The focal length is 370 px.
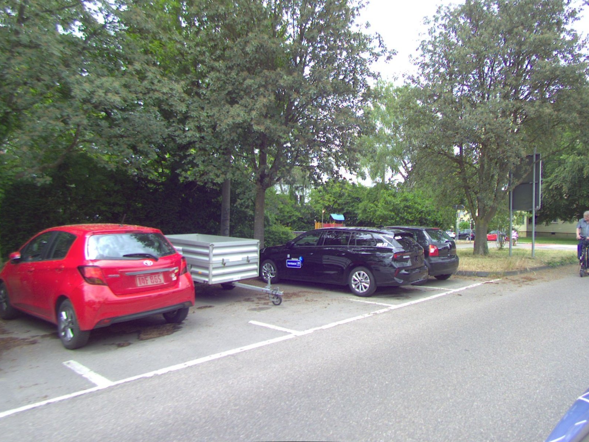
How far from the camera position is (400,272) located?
24.2 feet

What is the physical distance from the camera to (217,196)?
1646 cm

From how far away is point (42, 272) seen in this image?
504 centimetres

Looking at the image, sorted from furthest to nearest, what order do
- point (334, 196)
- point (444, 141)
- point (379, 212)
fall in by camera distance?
point (334, 196) > point (379, 212) > point (444, 141)

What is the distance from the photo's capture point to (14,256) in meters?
5.66

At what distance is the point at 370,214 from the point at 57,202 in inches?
896

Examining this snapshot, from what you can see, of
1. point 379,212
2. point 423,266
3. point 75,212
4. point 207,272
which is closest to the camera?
point 207,272

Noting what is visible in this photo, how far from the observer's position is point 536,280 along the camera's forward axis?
9.51m

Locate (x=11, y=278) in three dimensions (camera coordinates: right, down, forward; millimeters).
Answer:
(-4475, 876, 5829)

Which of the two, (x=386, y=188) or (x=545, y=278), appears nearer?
(x=545, y=278)

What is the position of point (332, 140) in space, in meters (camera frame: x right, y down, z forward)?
(1.10, -2.22, 10.37)

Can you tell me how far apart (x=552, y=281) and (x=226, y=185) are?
11.5 m

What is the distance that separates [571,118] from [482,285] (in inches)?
229

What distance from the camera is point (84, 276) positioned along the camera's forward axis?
4.50m

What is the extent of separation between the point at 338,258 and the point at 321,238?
2.60ft

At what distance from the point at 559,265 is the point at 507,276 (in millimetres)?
3952

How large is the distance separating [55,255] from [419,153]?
12481 mm

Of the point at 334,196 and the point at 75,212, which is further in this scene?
the point at 334,196

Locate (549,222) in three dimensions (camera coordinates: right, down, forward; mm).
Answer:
(35741, 163, 51000)

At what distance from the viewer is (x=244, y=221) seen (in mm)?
16839

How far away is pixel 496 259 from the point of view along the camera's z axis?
1220 centimetres

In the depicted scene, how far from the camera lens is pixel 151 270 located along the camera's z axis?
4.97 m

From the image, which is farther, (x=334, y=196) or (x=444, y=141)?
(x=334, y=196)
